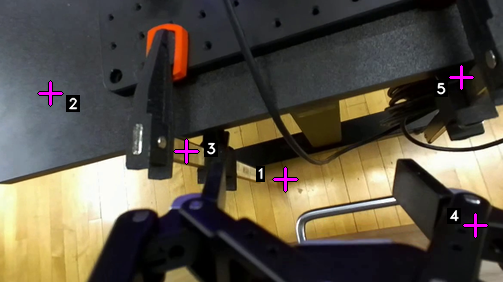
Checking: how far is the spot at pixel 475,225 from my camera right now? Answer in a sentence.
The spot at pixel 475,225 is at a depth of 9.7 cm.
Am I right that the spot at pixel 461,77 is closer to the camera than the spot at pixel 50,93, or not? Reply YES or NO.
YES
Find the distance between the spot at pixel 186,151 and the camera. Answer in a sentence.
From the lens, the spot at pixel 186,151 is about 23.9 cm away.
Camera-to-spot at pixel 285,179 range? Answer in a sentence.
In this image, the depth of the spot at pixel 285,179 is roughly 95.9 cm.
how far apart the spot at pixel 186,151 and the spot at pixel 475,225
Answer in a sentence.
As the crow flies, the spot at pixel 186,151 to the spot at pixel 475,225 is 18.6 cm.
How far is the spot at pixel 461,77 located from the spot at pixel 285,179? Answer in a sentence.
Measured in 3D, the distance from the spot at pixel 461,77 to the spot at pixel 285,179 is 76.7 cm.
